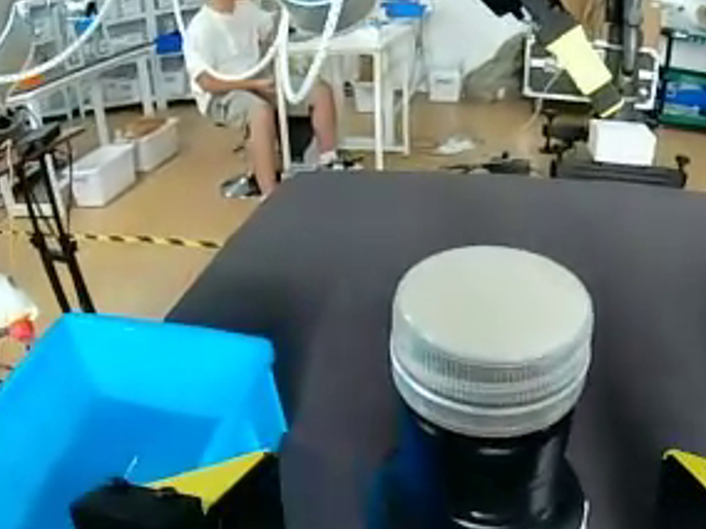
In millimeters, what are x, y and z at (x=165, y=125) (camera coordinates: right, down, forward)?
(-1221, -855, 3106)

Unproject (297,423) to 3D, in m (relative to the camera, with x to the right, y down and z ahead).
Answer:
(-0.039, 0.100, 0.326)

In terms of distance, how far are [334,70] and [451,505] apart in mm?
3018

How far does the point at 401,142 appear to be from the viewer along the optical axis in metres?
2.975

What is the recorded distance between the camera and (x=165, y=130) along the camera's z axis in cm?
308.0

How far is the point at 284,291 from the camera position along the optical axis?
0.457 meters

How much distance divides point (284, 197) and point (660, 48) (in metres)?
3.806

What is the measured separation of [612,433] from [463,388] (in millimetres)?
260

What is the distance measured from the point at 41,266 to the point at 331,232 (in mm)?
2265

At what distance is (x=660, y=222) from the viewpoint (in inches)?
20.33

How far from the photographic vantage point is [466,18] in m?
3.804

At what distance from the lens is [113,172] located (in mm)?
2703

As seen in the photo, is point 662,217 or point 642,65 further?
point 642,65

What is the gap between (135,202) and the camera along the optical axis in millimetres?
2662

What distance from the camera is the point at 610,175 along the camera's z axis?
7.327 feet

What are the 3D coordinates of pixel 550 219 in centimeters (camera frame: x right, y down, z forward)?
(21.0, -4.9, 53.5)

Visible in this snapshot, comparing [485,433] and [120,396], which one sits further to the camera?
[120,396]

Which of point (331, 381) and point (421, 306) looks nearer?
point (421, 306)

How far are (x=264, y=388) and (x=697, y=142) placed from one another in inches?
144.68

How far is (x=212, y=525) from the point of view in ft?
0.267

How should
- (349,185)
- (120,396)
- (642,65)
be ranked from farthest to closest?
(642,65) → (349,185) → (120,396)

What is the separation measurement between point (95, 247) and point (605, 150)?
2443 millimetres

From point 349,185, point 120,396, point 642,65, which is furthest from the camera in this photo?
point 642,65
